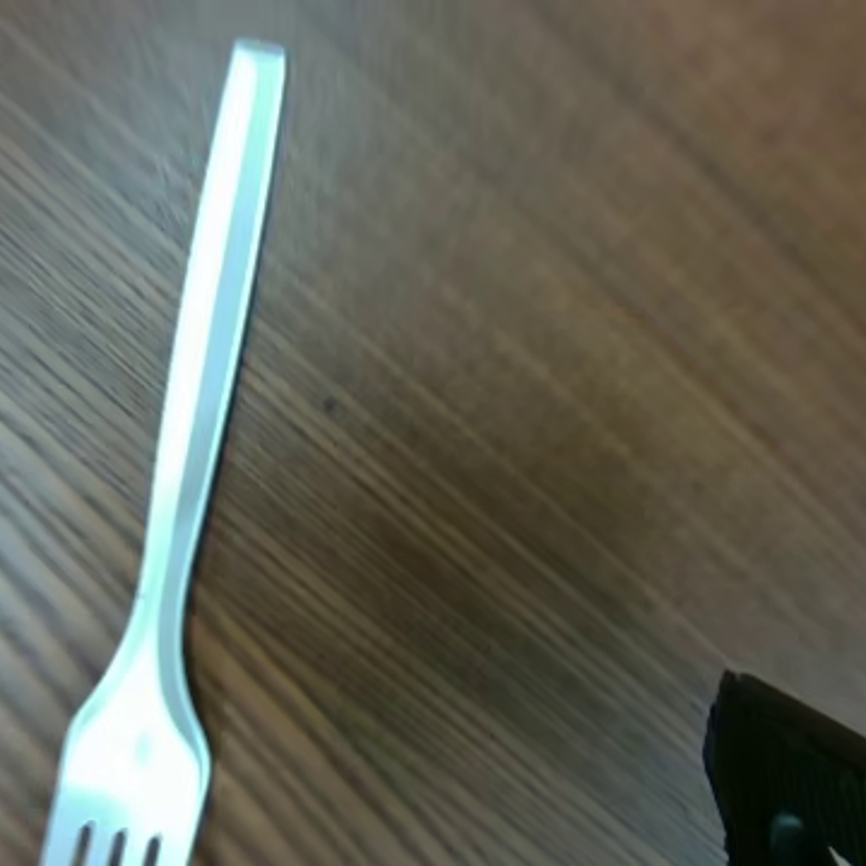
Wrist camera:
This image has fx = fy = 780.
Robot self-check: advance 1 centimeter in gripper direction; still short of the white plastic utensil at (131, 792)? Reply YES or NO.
YES

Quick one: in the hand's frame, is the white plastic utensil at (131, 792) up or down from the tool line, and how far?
Go 2.0 inches down.

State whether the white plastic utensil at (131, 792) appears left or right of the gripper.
The answer is left.

